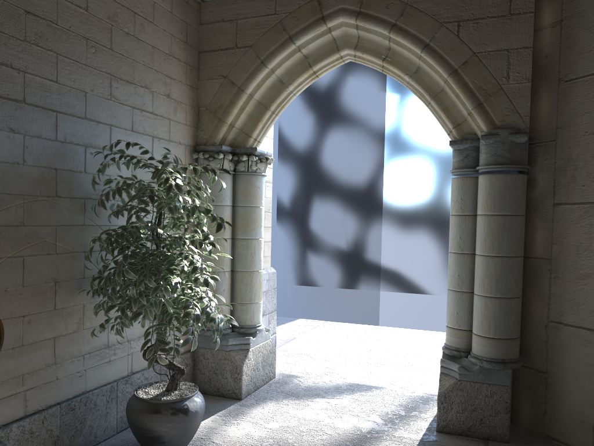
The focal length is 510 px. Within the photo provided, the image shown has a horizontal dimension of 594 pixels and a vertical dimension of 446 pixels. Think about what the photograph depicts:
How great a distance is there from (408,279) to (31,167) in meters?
3.54

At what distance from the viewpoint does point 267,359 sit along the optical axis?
387 centimetres

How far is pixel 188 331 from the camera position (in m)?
2.45

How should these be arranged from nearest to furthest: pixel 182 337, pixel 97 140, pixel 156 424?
pixel 156 424, pixel 97 140, pixel 182 337

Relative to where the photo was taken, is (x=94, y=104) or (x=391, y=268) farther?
(x=391, y=268)

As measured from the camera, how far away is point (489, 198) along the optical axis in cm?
290

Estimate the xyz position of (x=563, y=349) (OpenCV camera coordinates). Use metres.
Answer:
(1.49, 0.58, 2.87)

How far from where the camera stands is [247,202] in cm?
364

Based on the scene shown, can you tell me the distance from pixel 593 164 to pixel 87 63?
2683mm

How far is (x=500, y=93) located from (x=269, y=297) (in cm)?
271

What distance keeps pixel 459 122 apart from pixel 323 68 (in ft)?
3.20

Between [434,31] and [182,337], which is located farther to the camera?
[182,337]

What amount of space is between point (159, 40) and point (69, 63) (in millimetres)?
788

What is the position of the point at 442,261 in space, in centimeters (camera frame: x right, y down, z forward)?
(137, 13, 483)

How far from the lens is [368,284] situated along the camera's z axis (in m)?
5.10

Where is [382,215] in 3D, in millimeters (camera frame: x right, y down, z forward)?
(836, -311, 5023)

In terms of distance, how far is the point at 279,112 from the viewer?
142 inches

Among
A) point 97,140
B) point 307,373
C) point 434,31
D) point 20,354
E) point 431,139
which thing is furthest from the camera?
point 431,139

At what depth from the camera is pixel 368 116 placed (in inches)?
198

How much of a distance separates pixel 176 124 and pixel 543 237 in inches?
93.5

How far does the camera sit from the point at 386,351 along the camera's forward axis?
4.97 m

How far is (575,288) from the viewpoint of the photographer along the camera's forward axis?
2.81 metres

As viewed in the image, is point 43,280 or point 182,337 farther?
point 182,337
